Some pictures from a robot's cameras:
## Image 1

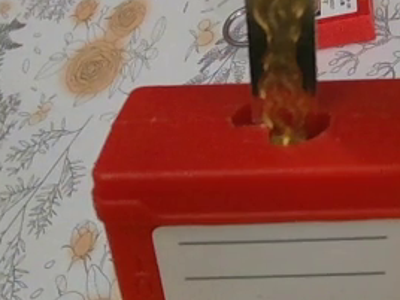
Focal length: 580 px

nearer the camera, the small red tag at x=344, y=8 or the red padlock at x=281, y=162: the red padlock
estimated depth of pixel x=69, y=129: 0.37 m
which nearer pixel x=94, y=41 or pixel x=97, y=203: pixel x=97, y=203
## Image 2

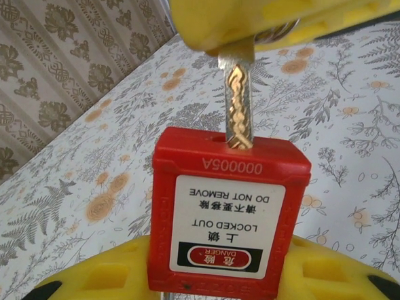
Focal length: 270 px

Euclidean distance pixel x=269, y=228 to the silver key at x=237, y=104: 0.03 m
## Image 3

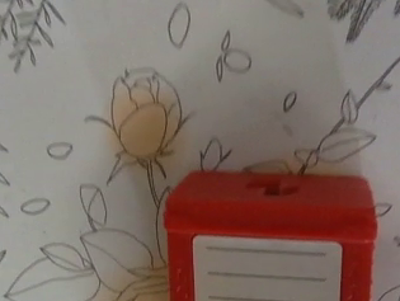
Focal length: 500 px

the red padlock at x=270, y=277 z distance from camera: 0.09 m
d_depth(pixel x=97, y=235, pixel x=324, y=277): 0.03 m
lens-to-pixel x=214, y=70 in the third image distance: 0.10 m
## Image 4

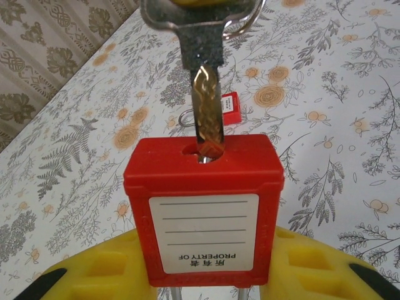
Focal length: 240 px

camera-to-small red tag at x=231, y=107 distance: 0.31 m
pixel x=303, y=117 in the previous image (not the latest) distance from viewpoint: 0.10 m
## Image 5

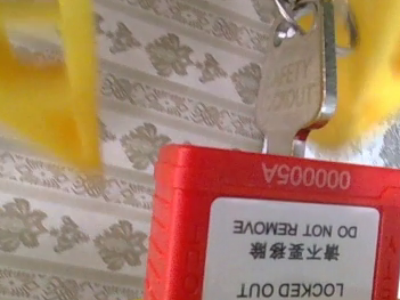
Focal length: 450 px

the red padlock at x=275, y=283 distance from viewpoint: 0.06 m
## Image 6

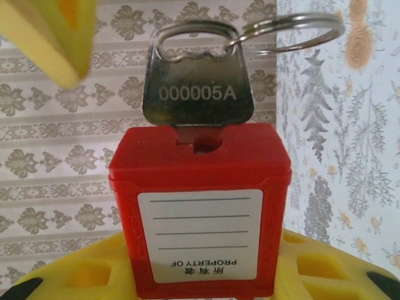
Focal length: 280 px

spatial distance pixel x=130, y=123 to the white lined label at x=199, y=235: 0.57 m
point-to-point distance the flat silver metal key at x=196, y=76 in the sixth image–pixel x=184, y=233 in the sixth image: 0.04 m
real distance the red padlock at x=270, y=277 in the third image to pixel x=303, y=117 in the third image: 0.03 m
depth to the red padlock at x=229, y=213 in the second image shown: 0.06 m
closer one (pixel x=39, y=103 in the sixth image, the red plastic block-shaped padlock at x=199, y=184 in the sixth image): the red plastic block-shaped padlock at x=199, y=184 in the sixth image
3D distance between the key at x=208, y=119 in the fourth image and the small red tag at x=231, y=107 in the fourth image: 0.26 m
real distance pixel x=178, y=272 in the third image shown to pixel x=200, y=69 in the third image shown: 0.04 m
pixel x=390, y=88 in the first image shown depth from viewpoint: 0.07 m
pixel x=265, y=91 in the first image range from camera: 0.06 m
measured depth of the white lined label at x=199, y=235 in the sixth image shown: 0.07 m
